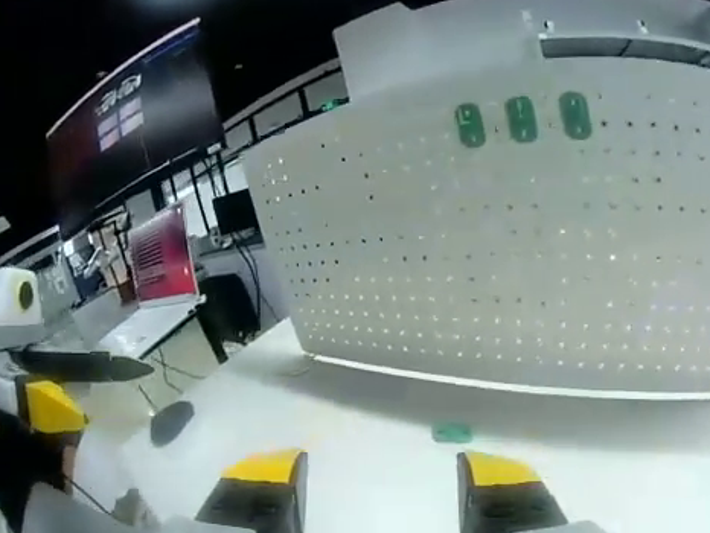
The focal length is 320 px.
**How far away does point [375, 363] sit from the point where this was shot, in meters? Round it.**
0.47 meters

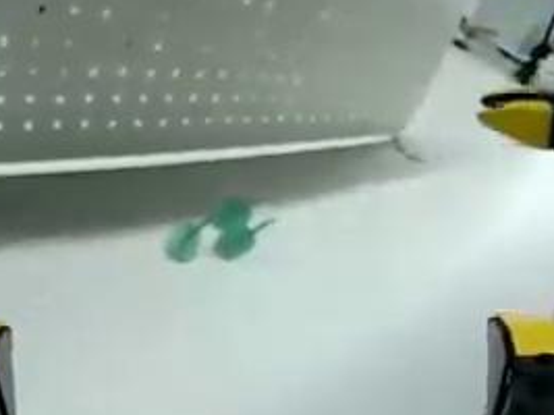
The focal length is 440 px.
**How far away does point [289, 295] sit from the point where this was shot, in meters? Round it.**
0.37 meters

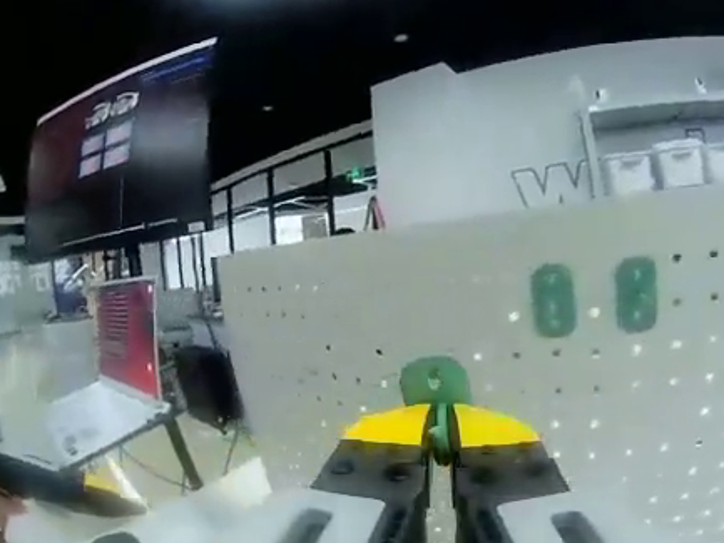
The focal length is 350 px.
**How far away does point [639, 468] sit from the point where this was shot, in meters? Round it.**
0.16 meters

